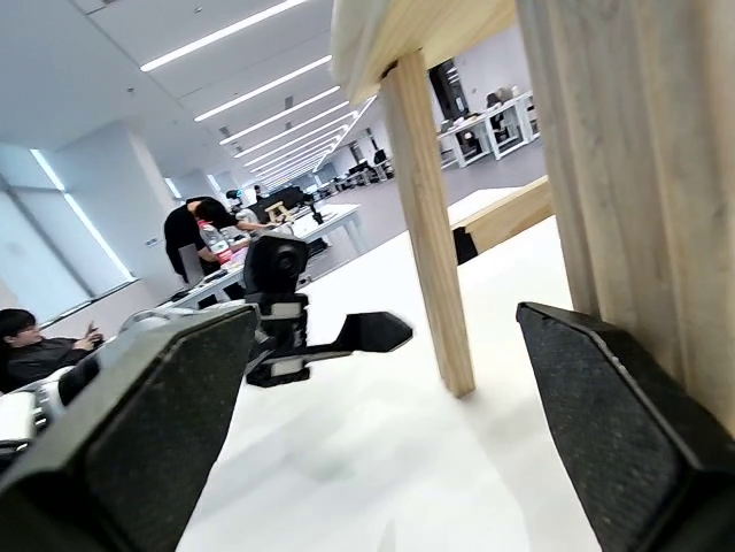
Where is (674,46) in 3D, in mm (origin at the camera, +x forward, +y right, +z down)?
(49, 42, -36)

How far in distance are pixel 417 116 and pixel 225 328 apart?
0.489 ft

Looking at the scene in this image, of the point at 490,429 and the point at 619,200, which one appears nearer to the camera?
the point at 619,200

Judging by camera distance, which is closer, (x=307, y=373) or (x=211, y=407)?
(x=211, y=407)

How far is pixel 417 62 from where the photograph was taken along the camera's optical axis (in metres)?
0.176

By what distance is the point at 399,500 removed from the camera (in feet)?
0.696

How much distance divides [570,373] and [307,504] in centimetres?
23.0

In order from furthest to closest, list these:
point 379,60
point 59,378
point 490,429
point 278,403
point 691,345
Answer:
1. point 278,403
2. point 59,378
3. point 490,429
4. point 379,60
5. point 691,345

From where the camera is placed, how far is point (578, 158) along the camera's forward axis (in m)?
0.074

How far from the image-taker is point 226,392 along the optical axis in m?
0.081

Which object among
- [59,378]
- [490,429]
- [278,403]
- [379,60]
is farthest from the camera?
[278,403]

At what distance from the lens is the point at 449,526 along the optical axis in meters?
0.184

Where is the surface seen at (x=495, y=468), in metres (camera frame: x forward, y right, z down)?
(0.200, 0.065, 0.100)

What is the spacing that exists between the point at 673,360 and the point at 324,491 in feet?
0.787

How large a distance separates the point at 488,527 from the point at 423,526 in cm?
3.6

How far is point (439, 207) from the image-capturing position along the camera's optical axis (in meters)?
0.207

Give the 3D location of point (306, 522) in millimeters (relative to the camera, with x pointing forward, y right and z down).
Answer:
(229, -50, 150)

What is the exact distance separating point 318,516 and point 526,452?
0.139 meters

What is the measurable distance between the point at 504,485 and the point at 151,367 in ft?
0.623

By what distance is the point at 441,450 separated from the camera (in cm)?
22.9

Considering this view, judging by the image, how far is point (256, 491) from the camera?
0.910ft

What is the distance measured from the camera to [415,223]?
216 mm

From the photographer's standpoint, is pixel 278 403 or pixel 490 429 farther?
pixel 278 403
